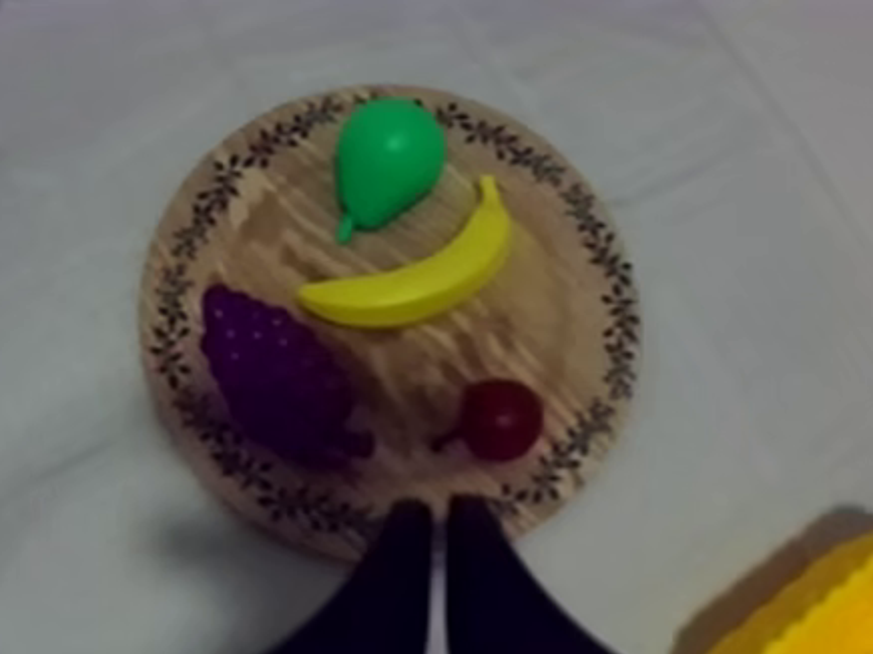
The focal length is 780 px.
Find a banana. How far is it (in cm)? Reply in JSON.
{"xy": [406, 271], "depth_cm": 44.1}
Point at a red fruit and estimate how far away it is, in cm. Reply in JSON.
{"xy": [502, 418], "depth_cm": 42.7}
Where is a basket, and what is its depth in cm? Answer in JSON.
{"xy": [867, 644], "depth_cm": 49.3}
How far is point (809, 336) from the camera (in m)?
0.535
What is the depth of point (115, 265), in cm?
43.9
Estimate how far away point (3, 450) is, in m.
0.401
